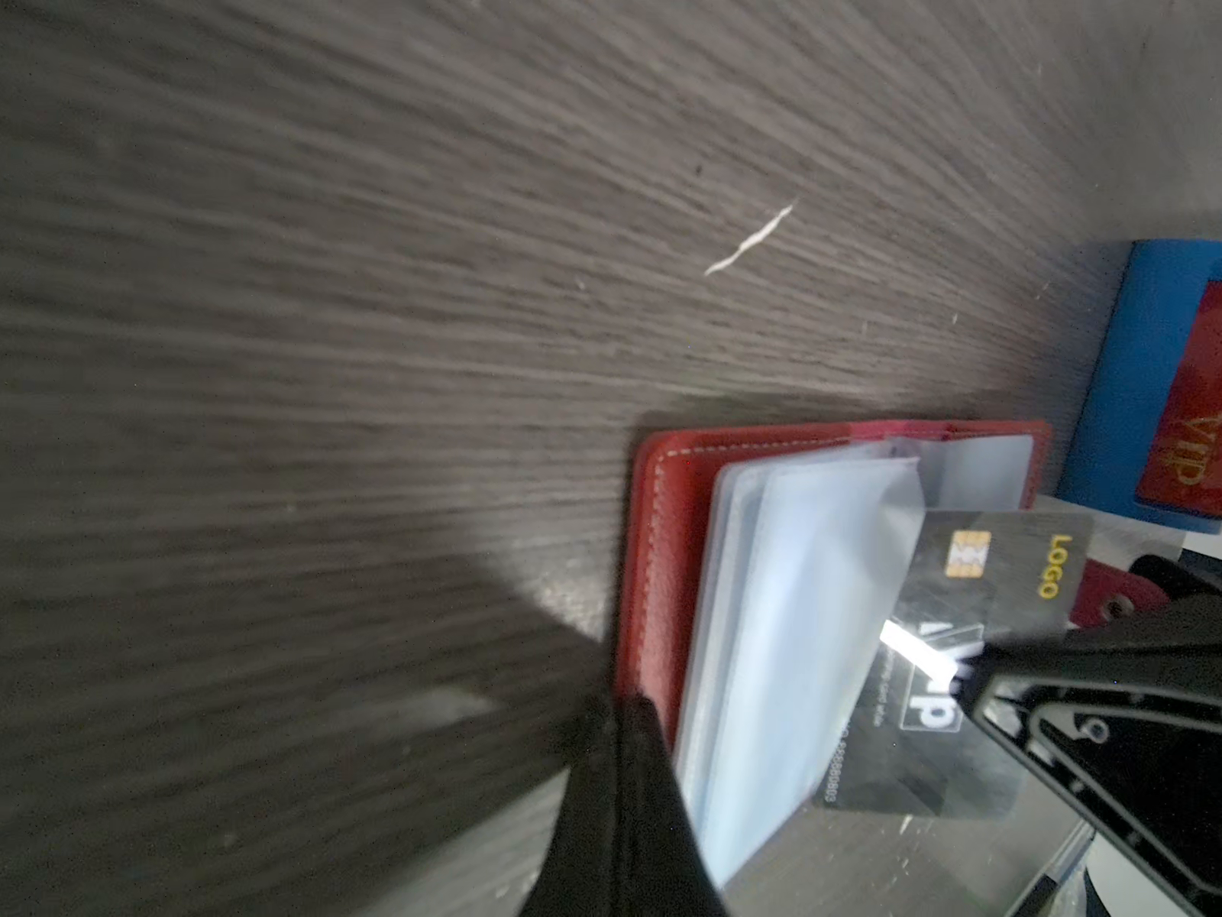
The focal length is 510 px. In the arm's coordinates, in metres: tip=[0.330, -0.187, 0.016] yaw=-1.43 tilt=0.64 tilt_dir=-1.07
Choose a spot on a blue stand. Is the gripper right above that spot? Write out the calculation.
Blue stand: pixel (1135, 381)
Going straight down, the gripper lands at: (601, 734)
Error right in the picture ≈ 0.248 m
Error up in the picture ≈ 0.044 m
Picture right, in the arm's axes = (cos(yaw), sin(yaw)) = (cos(-1.43), sin(-1.43)) = (0.140, -0.990)
Picture up, in the arm's axes = (-sin(yaw), cos(yaw)) = (0.990, 0.140)
Move = error right * picture right + error up * picture up = 0.248 * (0.140, -0.990) + 0.044 * (0.990, 0.140) = (0.078, -0.239) m
Target = tip + move = (0.330, -0.187) + (0.078, -0.239) = (0.408, -0.426) m
Length of the move = sqrt(0.078^2 + (-0.239)^2) = 0.251 m
Lined up (within 0.02 m)? 0.251 >= 0.02, so no
